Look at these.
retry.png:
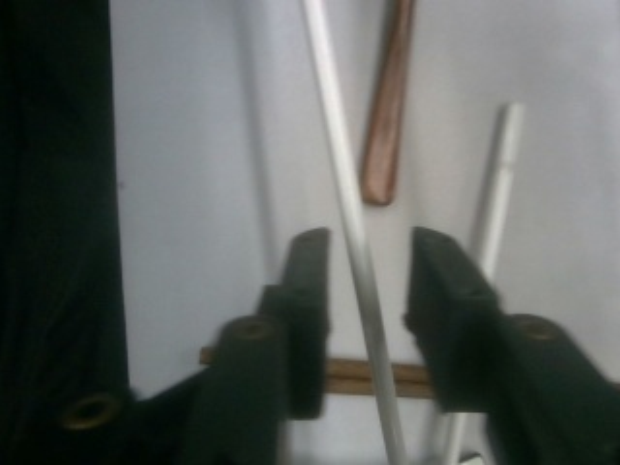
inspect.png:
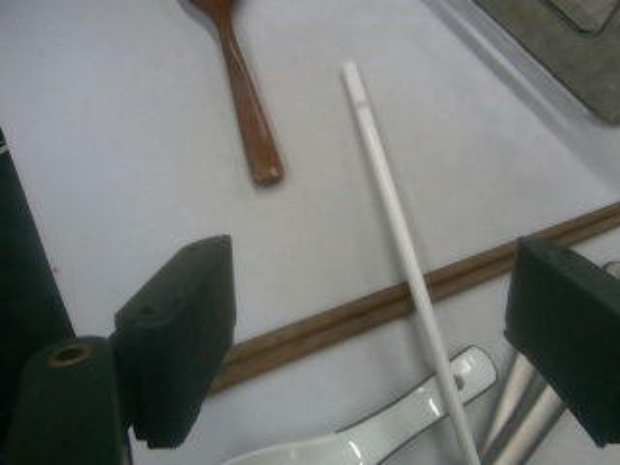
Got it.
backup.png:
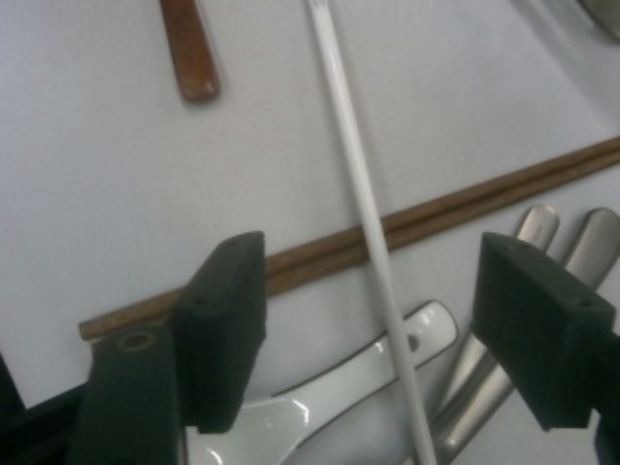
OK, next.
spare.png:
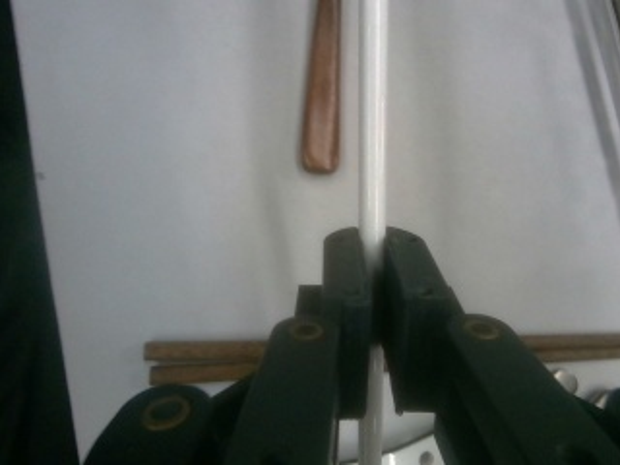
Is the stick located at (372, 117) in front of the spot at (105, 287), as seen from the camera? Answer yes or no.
Yes.
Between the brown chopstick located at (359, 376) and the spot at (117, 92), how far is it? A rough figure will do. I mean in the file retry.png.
16 centimeters.
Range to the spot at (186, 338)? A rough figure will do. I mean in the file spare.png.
17 centimeters.
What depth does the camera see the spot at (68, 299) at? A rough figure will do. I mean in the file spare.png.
17 centimeters.
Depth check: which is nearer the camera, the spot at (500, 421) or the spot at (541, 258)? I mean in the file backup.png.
The spot at (541, 258).
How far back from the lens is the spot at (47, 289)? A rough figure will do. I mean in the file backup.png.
16 centimeters.
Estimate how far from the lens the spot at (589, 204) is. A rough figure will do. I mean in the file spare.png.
19 centimeters.
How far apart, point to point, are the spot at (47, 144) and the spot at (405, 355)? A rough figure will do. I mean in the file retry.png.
22 centimeters.
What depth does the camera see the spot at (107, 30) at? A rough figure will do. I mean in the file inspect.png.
26 centimeters.
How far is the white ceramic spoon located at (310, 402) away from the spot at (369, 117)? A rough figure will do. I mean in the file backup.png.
11 centimeters.
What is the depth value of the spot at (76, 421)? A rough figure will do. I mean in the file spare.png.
16 centimeters.
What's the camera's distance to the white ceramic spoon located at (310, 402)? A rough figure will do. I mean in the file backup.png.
15 centimeters.
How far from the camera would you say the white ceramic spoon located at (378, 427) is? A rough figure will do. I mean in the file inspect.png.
16 centimeters.
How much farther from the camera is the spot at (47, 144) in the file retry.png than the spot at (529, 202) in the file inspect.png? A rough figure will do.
4 centimeters.
